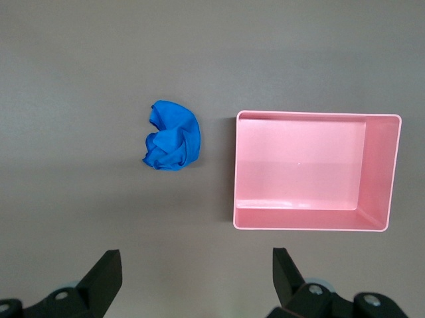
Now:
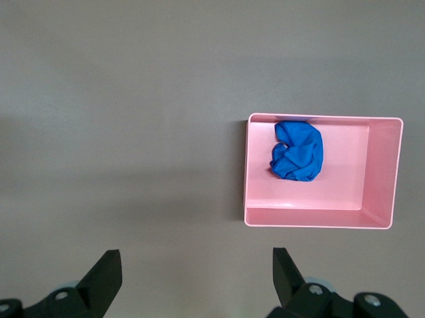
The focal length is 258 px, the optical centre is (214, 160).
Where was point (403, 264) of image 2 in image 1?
[400, 265]
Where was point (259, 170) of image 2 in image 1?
[249, 169]
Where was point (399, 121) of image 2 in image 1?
[397, 118]
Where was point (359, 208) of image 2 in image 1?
[355, 208]
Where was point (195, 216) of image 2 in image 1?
[183, 218]
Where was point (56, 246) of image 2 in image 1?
[40, 248]
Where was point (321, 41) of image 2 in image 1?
[316, 32]
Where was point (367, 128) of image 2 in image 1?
[364, 124]
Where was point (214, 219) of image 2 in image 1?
[204, 220]
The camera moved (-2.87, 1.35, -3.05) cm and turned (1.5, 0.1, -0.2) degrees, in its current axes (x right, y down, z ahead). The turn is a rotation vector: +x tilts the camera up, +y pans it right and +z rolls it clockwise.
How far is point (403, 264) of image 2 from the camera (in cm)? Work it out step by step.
Same point in image 1: (400, 265)
Lens distortion: small
Corrected for the turn = (400, 265) rotated by (-1.5, -0.1, 0.2) degrees = (401, 273)
Shift in y = 273 - 264 = 9 px, too small to triangulate
Depth by eye: about 67.6 cm
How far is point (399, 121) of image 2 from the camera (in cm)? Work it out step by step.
Same point in image 1: (397, 118)
Lens distortion: small
Corrected for the turn = (397, 118) rotated by (-1.5, -0.1, 0.2) degrees = (396, 126)
Shift in y = 126 - 121 = 5 px, too small to triangulate
Depth by eye: about 53.8 cm
